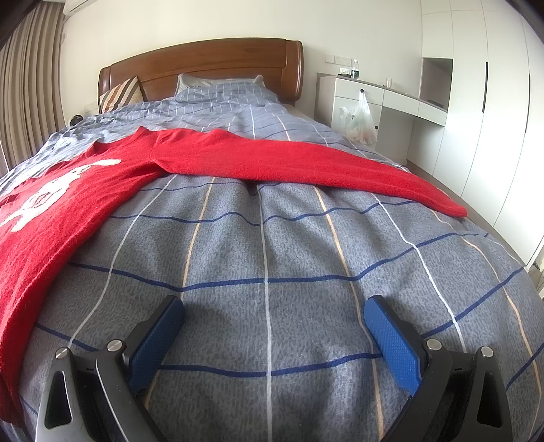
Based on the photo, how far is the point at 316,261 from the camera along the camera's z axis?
0.377 feet

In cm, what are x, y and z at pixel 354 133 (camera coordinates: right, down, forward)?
(58.5, -63.2, 141.3)

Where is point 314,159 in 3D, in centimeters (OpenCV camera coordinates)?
(4.3, -6.4, 22.0)

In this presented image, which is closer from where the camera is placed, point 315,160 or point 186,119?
point 315,160

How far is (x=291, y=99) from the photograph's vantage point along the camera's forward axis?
5.137 feet

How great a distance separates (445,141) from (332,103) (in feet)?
3.722

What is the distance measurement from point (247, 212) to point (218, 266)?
0.183 ft

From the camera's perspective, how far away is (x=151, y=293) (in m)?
0.094

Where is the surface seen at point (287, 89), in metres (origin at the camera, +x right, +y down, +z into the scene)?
(0.115, -1.044, 1.524)

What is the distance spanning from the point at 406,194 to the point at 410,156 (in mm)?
2408

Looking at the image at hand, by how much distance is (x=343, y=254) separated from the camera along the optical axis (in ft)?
0.388

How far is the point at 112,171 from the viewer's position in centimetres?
21.7

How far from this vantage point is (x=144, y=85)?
1340mm

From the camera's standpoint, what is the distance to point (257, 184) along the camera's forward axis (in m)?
0.200

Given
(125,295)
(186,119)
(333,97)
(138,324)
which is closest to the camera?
(138,324)

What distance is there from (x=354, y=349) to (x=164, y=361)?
7.8 cm

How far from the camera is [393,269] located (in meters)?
0.102

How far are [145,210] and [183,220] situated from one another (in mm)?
41

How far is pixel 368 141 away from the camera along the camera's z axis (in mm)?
1451

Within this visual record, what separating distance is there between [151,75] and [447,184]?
8.814 feet

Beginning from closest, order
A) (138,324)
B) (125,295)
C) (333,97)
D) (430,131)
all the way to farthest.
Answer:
(138,324) → (125,295) → (333,97) → (430,131)

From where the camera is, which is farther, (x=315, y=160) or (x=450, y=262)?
(x=315, y=160)

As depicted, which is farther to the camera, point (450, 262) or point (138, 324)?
point (450, 262)
